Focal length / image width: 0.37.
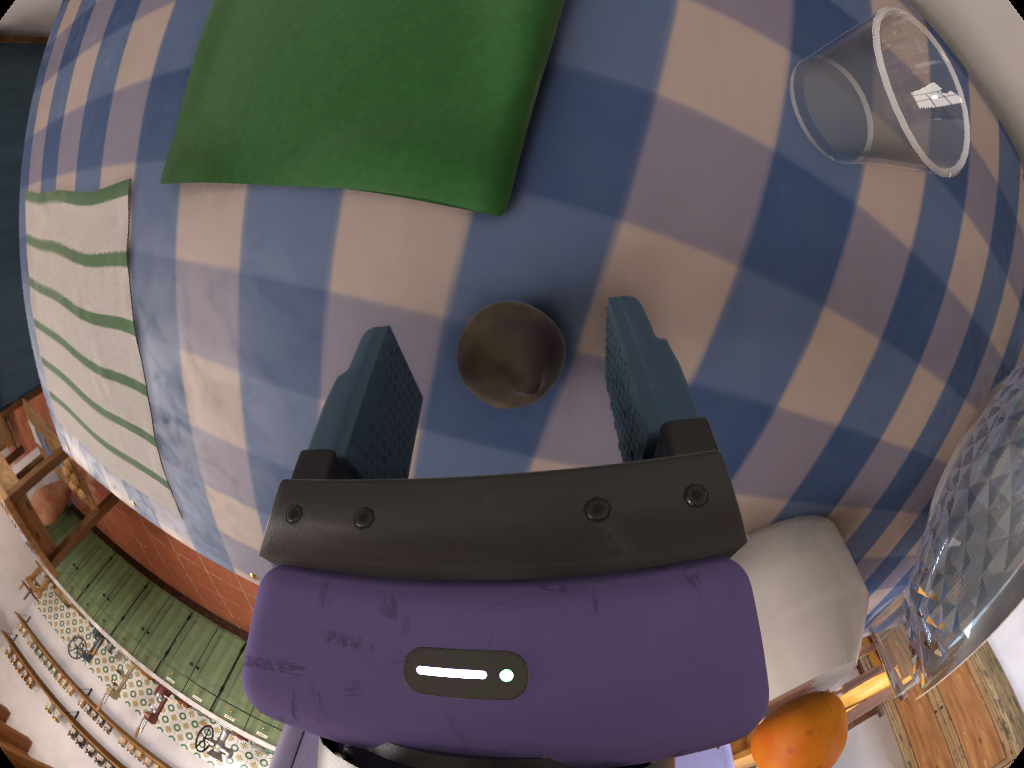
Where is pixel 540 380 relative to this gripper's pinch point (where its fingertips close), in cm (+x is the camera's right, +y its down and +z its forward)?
(1.2, 1.0, -0.3)

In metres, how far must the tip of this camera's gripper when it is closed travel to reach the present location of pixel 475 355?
0.01

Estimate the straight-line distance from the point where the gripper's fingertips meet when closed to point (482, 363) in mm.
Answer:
9

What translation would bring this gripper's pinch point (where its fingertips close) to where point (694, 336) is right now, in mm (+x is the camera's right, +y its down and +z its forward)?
(85, -10, 25)

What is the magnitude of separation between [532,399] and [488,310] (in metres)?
0.04

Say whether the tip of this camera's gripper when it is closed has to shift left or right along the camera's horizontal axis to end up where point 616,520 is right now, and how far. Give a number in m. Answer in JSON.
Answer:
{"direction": "right", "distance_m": 0.020}

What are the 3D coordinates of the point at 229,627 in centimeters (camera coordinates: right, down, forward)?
(-232.2, 200.2, 203.5)

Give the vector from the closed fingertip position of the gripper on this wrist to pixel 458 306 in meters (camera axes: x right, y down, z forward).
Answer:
(-0.020, -0.022, 0.027)

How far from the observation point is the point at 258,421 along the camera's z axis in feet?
0.63

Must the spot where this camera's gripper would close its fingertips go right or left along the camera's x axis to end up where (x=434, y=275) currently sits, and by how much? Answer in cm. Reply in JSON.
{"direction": "left", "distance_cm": 3.0}

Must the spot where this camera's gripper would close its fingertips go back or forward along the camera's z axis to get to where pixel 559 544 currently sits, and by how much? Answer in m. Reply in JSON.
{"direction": "back", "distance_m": 0.073}

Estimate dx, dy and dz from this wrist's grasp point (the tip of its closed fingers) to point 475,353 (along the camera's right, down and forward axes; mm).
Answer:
(-10, 0, 1)

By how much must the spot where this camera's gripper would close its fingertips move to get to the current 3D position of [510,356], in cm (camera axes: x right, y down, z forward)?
(0.2, 0.2, -0.2)

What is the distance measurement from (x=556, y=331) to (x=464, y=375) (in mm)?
38

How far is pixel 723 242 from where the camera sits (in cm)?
13.8

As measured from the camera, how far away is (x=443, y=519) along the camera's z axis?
64 millimetres

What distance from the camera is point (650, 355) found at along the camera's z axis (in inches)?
3.62

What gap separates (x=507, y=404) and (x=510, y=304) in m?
0.04

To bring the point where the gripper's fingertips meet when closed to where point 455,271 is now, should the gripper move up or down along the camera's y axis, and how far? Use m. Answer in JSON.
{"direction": "up", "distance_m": 0.036}

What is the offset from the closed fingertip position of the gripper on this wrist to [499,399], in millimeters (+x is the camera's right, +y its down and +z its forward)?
(-2, 17, 11)
